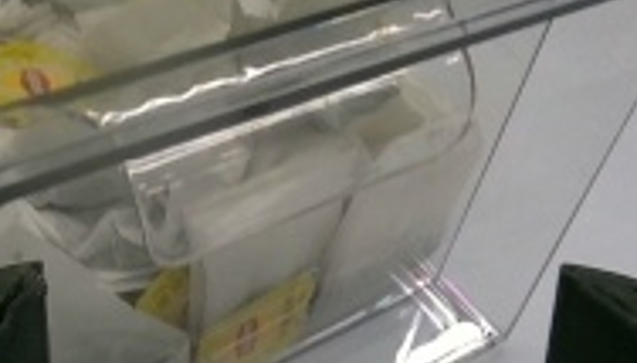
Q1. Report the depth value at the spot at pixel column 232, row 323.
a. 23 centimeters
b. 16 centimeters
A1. b. 16 centimeters

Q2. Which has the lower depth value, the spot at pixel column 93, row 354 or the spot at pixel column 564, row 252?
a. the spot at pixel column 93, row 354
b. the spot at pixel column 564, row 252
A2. a. the spot at pixel column 93, row 354

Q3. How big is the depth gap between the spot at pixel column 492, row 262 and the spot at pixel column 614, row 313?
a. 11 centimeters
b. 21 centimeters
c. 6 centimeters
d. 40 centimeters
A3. a. 11 centimeters

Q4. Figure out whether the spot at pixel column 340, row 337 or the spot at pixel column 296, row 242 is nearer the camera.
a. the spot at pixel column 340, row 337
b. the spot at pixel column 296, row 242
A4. b. the spot at pixel column 296, row 242

